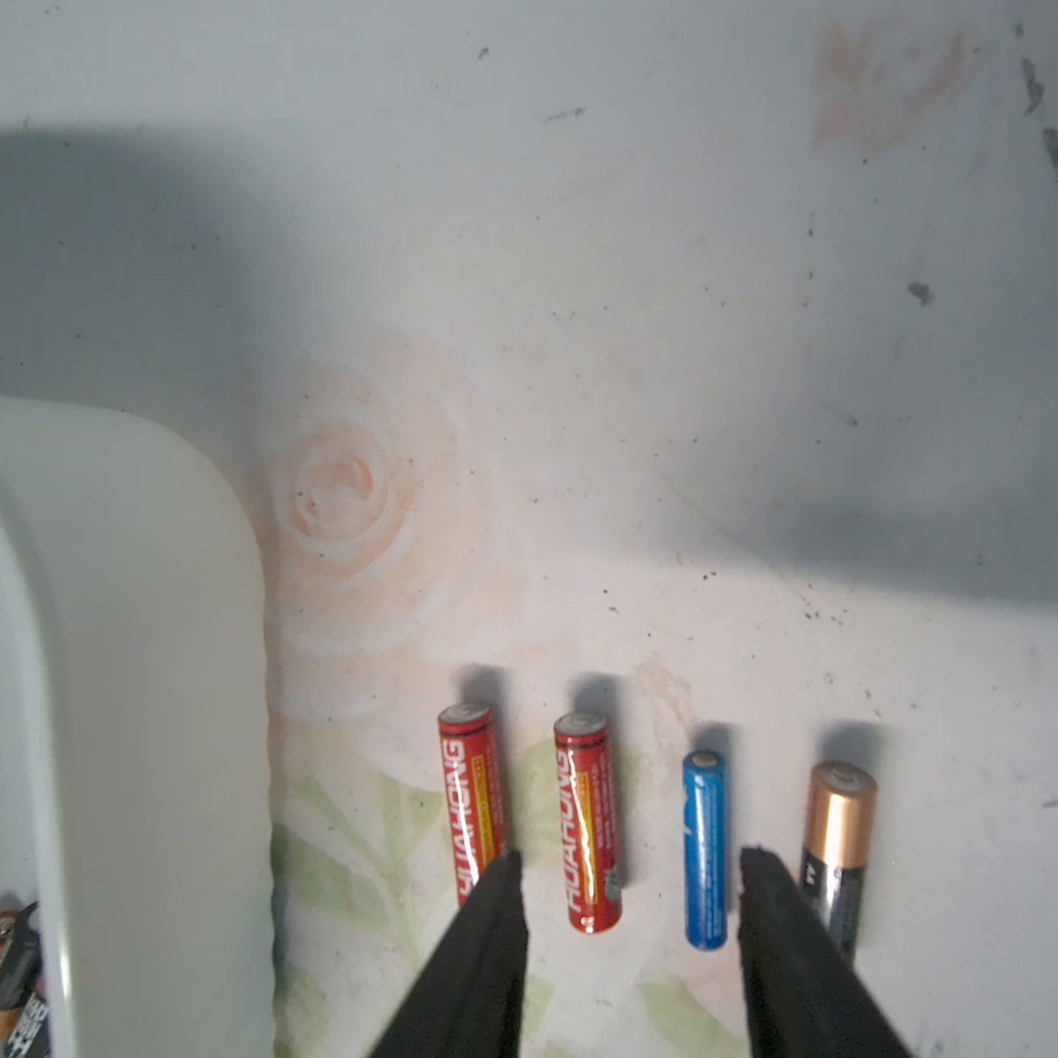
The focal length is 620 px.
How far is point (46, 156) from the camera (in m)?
0.166
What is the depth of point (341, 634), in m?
0.167
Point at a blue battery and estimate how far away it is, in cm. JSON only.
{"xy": [703, 769], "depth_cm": 14.3}
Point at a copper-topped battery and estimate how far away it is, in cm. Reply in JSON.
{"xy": [843, 792], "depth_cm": 13.4}
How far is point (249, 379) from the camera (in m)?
0.162
